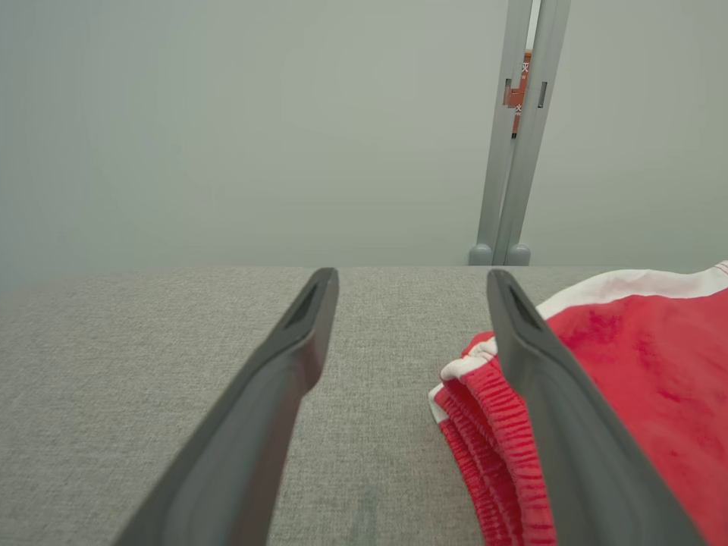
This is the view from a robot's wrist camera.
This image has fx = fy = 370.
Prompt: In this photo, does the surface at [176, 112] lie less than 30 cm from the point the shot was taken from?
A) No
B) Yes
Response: A

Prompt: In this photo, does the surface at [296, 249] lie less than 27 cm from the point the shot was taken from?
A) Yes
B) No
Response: B

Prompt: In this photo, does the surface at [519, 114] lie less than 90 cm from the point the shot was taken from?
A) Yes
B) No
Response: A

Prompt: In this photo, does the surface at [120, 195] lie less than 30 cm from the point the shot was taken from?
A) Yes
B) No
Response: B

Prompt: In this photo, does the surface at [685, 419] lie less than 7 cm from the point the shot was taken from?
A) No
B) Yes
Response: A

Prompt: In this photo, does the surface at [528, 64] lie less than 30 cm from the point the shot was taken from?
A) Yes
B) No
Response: B

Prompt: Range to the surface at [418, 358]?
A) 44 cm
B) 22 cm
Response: B

